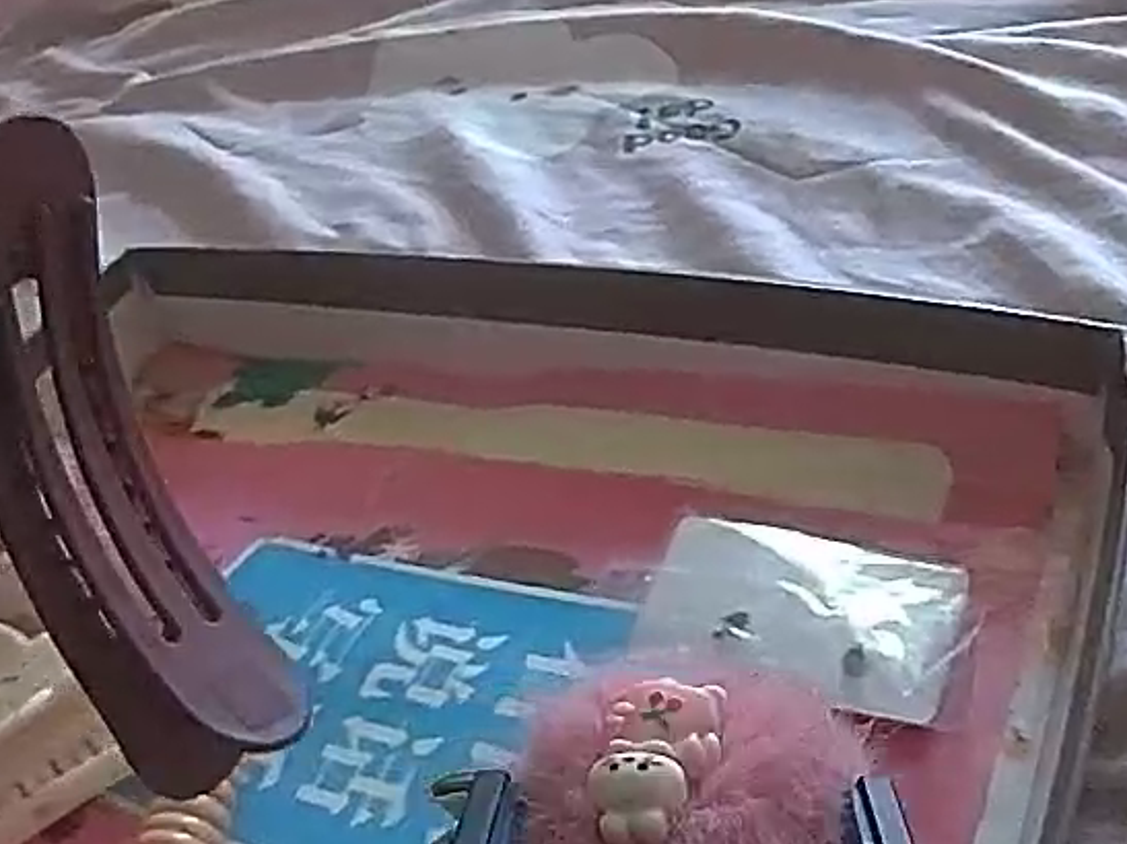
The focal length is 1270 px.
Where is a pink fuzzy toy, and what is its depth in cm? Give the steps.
Pixel: (674, 810)
Endpoints: (525, 812), (838, 831)
Span in pixels = sqrt((838 - 525)**2 + (831 - 812)**2) = 314 px
Real span ~ 2.9 cm
Distance from the camera = focal length * real span / span in pixels = 1270 * 2.9 / 314 = 11.7 cm
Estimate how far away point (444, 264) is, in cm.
33.5
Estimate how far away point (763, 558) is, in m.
0.26
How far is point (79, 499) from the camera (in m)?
0.17
